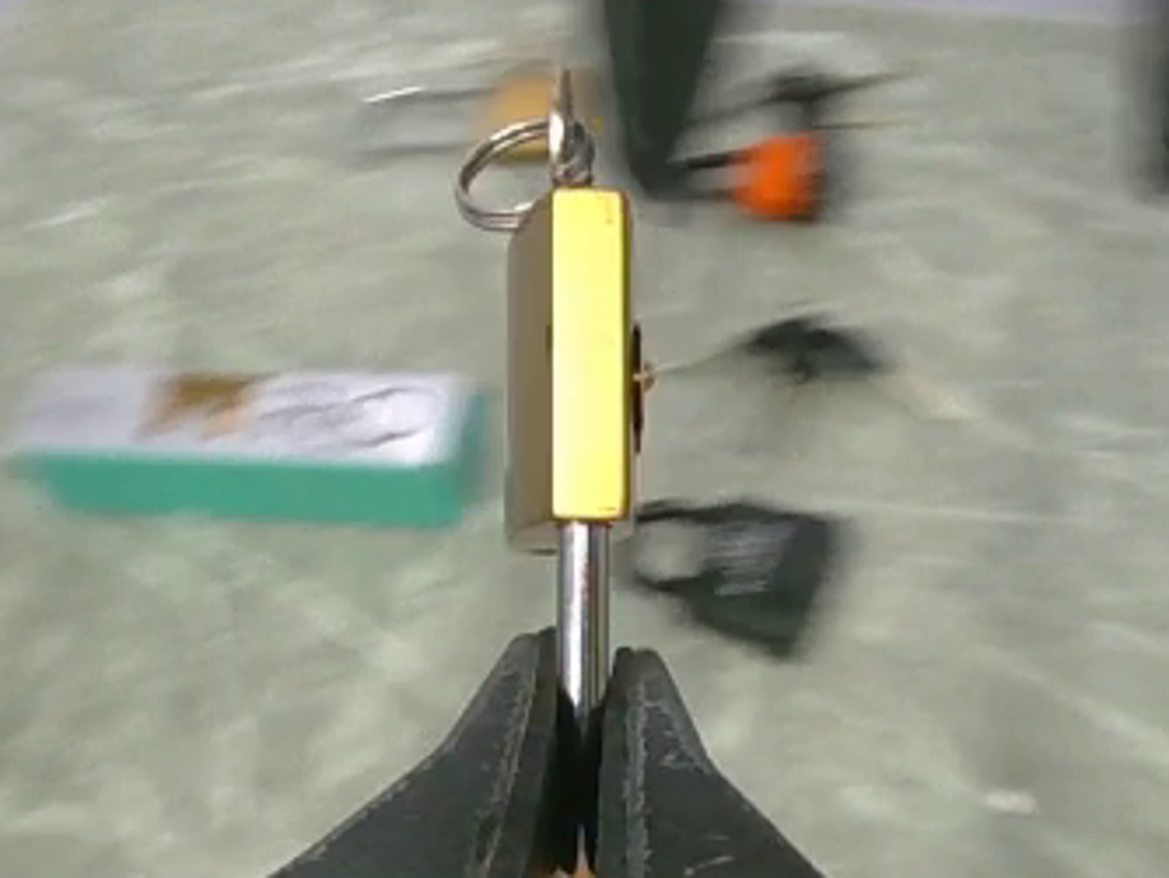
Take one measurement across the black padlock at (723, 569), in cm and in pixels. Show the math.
Physical size ≈ 5.2 cm
Edges: (703, 625), (749, 500)
Size in the image = √((749 − 703)² + (625 − 500)²) = 133 px
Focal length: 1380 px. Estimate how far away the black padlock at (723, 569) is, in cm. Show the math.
Depth = focal length × physical size / size in the image = 1380 × 5.2 / 133 = 54.0 cm
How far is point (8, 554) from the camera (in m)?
0.577
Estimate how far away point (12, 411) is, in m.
0.622
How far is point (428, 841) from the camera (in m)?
0.090
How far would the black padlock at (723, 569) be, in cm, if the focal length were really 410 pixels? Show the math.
Depth = focal length × physical size / size in the image = 410 × 5.2 / 133 = 16.0 cm
